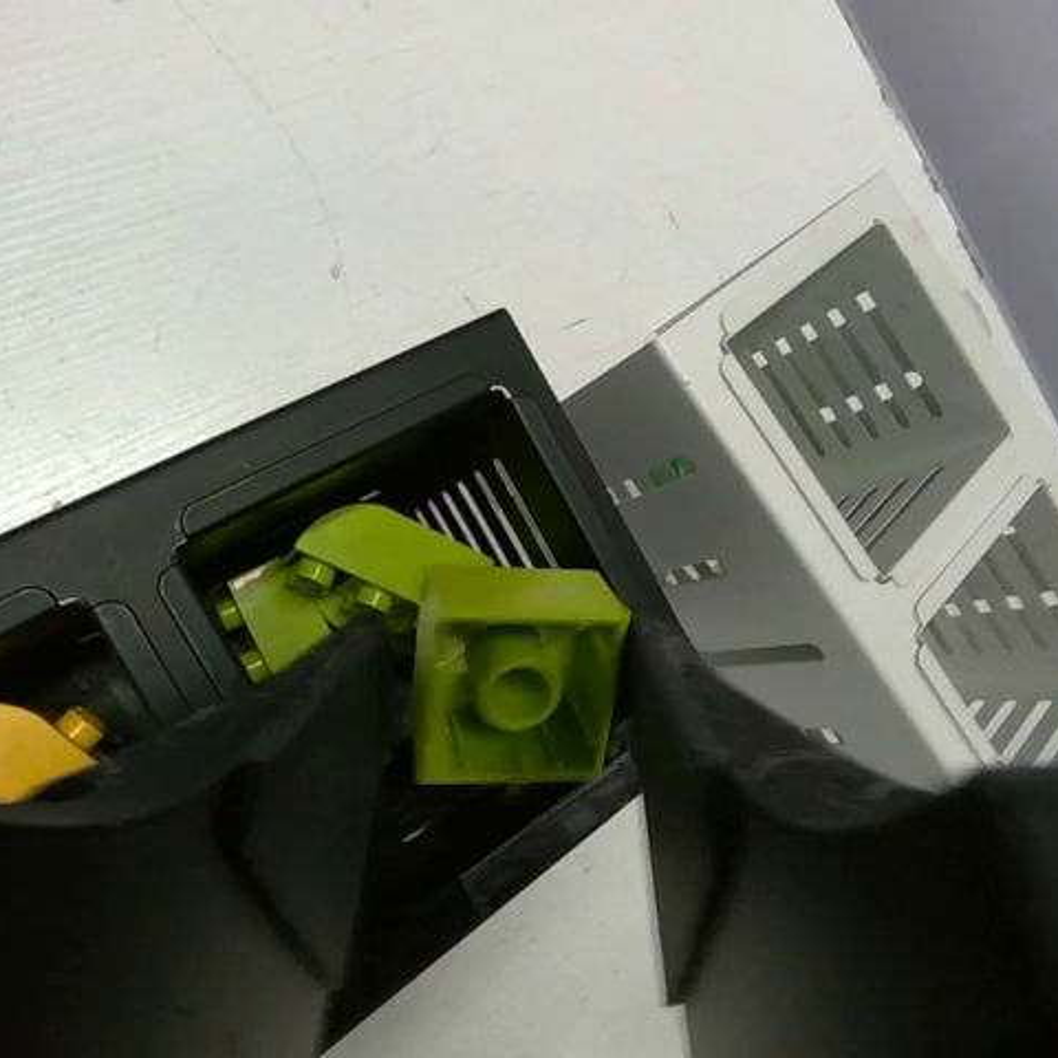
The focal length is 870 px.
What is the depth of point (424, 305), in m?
0.325
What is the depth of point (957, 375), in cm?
25.7
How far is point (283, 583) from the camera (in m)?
0.225
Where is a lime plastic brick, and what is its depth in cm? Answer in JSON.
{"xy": [516, 644], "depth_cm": 14.1}
